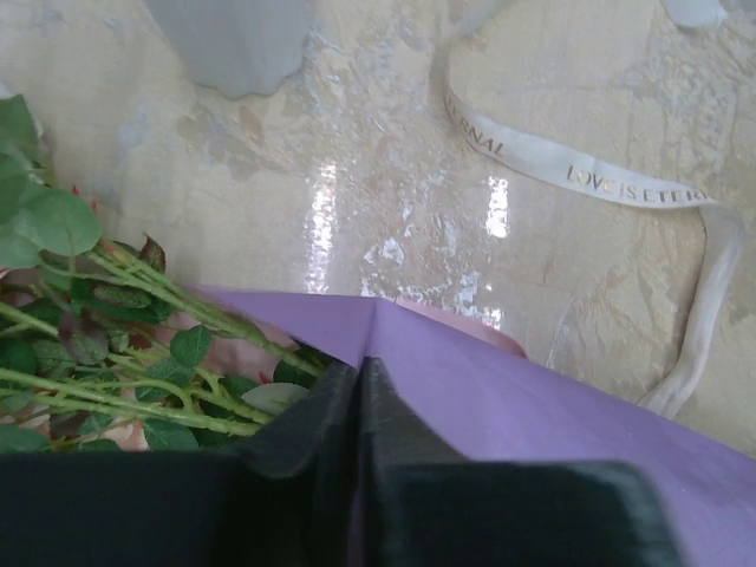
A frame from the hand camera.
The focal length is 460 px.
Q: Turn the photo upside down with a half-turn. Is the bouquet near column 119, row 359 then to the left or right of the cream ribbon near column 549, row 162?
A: right
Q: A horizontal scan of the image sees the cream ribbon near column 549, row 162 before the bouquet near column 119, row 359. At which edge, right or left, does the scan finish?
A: left
